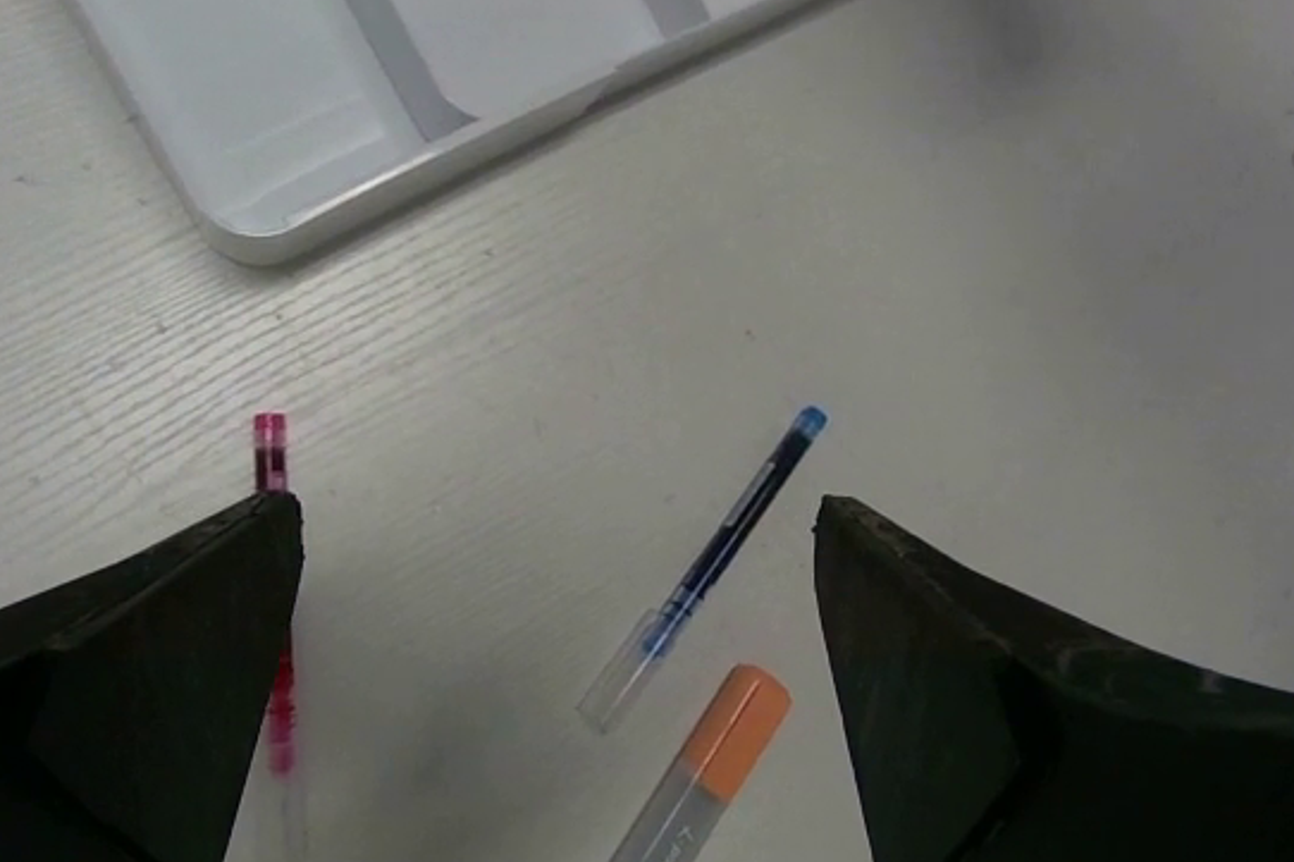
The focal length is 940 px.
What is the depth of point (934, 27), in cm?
39.5
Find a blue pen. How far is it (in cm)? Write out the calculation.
Pixel: (648, 645)
Endpoints: (591, 725), (813, 409)
Apparent span = sqrt((813 - 591)**2 + (725 - 409)**2) = 386 px
Physical span ~ 14.2 cm
Depth = focal length * physical span / apparent span = 940 * 14.2 / 386 = 34.6 cm
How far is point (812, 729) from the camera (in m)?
0.353
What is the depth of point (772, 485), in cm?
35.0
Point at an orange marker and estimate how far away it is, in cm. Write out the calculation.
Pixel: (734, 734)
Endpoints: (646, 807), (703, 843)
Apparent span = sqrt((703 - 646)**2 + (843 - 807)**2) = 67 px
Physical span ~ 2.4 cm
Depth = focal length * physical span / apparent span = 940 * 2.4 / 67 = 33.7 cm
